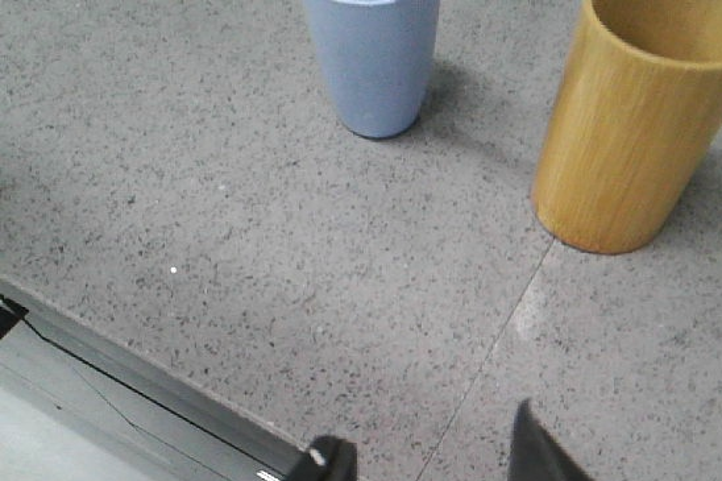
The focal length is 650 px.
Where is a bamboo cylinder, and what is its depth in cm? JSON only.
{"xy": [656, 69], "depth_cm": 26.7}
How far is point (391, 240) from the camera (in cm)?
37.8
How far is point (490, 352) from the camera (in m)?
0.340
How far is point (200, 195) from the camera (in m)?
0.392
